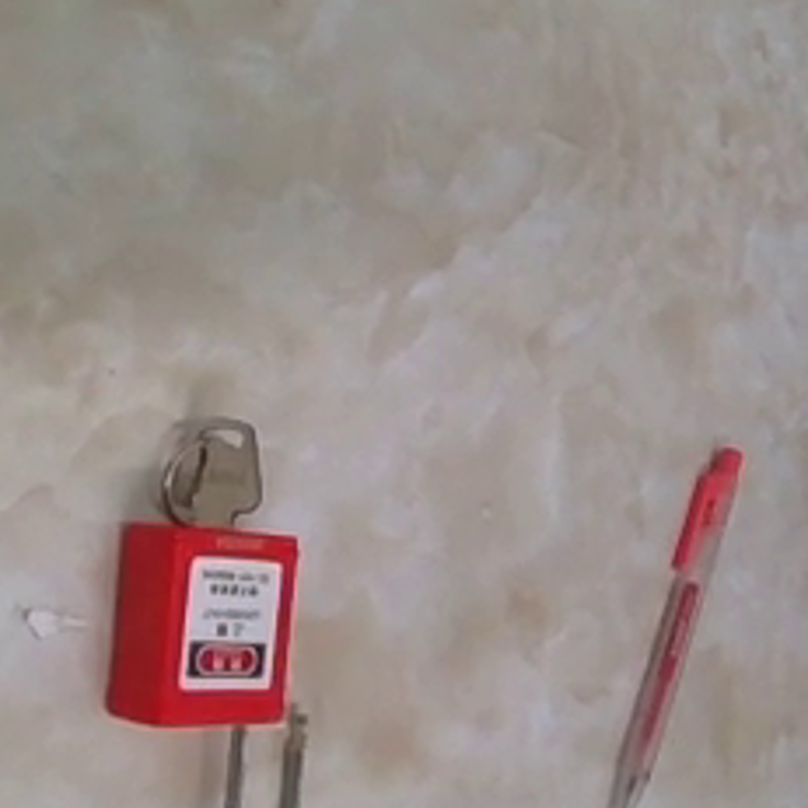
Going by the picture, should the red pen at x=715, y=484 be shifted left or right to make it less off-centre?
Left.

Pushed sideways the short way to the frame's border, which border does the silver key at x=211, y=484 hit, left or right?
Left.

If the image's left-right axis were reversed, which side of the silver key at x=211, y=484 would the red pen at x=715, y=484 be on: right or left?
Left.

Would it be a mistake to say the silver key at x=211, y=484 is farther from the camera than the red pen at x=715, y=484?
Yes.

